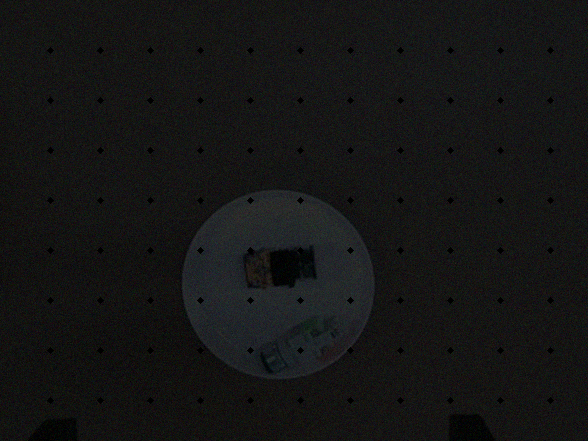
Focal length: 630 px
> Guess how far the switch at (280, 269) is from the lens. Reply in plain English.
The switch at (280, 269) sits about 0.590 m away.
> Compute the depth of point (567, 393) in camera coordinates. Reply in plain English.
The depth is 0.624 m.
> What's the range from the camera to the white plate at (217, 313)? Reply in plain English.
0.628 m from the camera.
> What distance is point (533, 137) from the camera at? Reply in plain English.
The depth is 0.596 m.
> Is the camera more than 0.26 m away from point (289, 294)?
Yep
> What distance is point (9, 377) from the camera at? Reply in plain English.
Approximately 0.647 m.
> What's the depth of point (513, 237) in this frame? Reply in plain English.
I'd estimate 0.608 m.
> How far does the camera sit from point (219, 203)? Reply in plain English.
Close to 0.617 m.
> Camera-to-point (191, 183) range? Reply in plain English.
Its depth is about 0.616 m.
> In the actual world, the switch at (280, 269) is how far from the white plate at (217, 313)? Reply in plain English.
roughly 0.087 m
